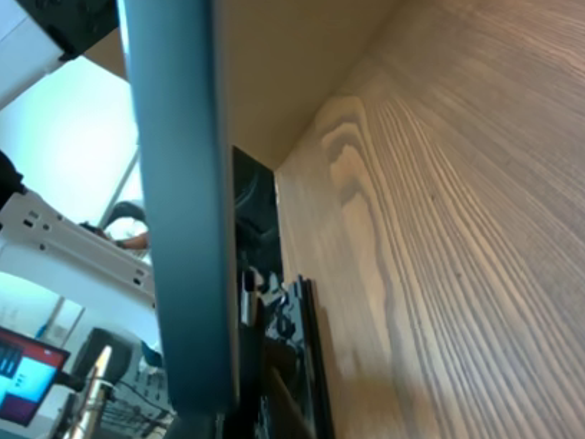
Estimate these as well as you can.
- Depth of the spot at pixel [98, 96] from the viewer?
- Approximately 248.3 cm
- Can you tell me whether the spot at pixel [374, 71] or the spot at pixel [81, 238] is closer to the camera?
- The spot at pixel [81, 238]
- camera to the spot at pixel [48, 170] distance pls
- Approximately 264.1 cm
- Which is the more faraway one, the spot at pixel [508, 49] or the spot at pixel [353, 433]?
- The spot at pixel [508, 49]
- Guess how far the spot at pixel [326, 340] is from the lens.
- Approximately 53.6 cm
